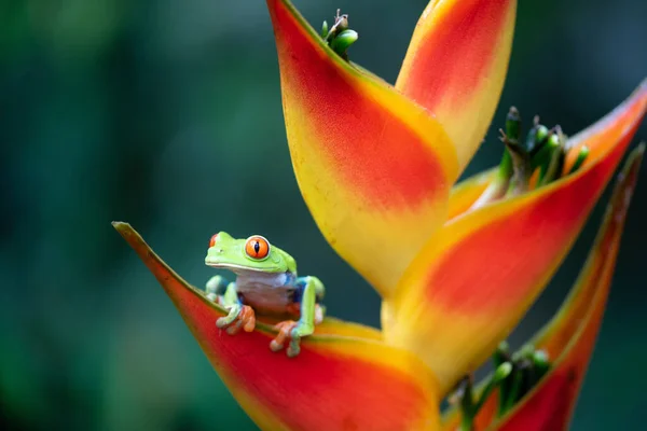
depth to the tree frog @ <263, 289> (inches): 10.7
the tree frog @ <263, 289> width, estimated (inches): 0.9
